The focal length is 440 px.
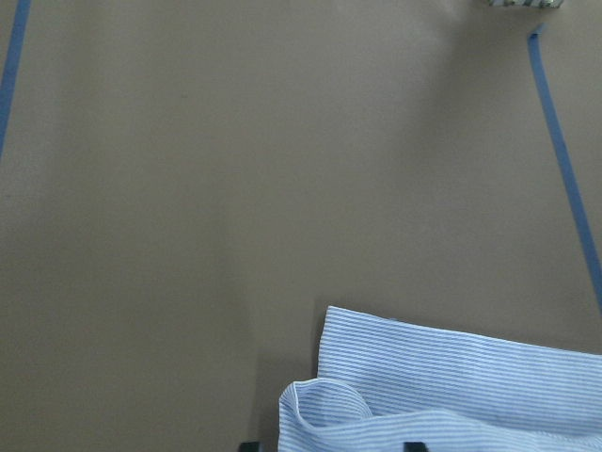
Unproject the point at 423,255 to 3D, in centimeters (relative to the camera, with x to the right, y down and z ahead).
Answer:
(8.0, 1.8, 28.6)

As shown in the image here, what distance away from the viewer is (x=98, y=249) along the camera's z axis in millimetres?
268

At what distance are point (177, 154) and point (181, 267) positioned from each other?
0.079 m

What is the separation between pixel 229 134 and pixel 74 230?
0.117 m

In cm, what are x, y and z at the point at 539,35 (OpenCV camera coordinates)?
(19.7, -16.0, 36.1)

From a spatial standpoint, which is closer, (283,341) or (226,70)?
(283,341)

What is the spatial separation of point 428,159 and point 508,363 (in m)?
0.143

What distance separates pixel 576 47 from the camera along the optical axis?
0.360m

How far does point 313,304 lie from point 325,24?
0.222 metres

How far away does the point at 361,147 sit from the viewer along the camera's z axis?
31.0 cm

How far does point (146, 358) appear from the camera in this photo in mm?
249

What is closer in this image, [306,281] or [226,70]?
[306,281]

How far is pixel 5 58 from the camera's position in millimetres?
308

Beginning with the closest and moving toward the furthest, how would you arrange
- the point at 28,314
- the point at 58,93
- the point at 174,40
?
the point at 28,314 < the point at 58,93 < the point at 174,40

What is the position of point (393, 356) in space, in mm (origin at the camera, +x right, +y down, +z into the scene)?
(55, 76, 259)

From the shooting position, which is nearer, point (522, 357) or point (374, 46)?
point (522, 357)

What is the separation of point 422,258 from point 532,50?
8.24 inches

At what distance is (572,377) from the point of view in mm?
262

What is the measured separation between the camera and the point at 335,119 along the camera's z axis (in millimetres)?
316

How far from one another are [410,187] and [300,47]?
0.138m

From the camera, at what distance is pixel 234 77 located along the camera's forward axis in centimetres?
32.0

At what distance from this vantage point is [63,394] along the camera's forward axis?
0.239 metres

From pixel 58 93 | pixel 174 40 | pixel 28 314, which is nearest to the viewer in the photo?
pixel 28 314
